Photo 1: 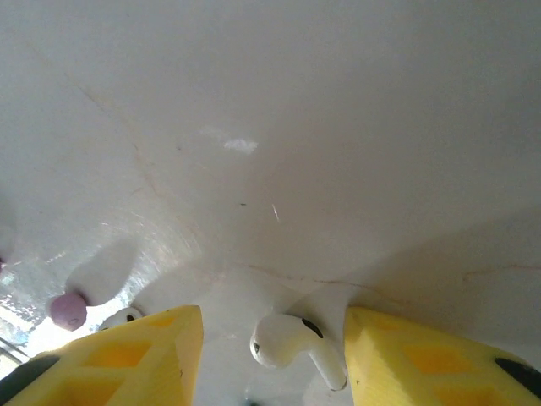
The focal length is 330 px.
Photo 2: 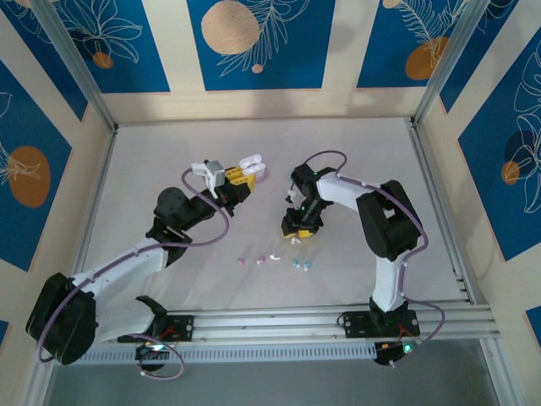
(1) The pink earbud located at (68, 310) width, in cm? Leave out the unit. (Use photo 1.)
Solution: 1.8
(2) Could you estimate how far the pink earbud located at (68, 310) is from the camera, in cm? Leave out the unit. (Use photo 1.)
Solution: 15.2
